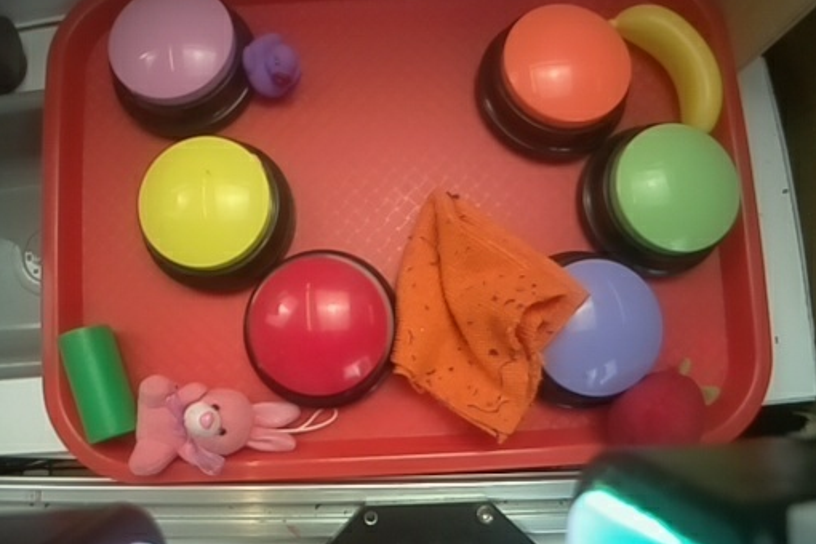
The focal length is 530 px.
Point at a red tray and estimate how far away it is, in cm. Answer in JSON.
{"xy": [373, 117], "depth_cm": 30.8}
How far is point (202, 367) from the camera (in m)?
0.297
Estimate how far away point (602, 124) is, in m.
0.282
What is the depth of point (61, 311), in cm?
28.8
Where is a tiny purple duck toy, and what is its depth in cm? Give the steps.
Position in the image: (271, 66)
Opposite edges: (261, 36), (283, 96)
Apparent span = sqrt((283 - 261)^2 + (96 - 36)^2) = 64 px
Real span: about 3.3 cm
Depth = focal length * real span / apparent span = 530 * 3.3 / 64 = 27.3 cm
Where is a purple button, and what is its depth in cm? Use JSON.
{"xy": [175, 47], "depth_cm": 27.5}
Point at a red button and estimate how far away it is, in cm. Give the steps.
Position in the image: (319, 325)
Opposite edges: (320, 252), (320, 405)
Apparent span = 405 - 252 = 153 px
Real span: about 8.0 cm
Depth = focal length * real span / apparent span = 530 * 8.0 / 153 = 27.7 cm
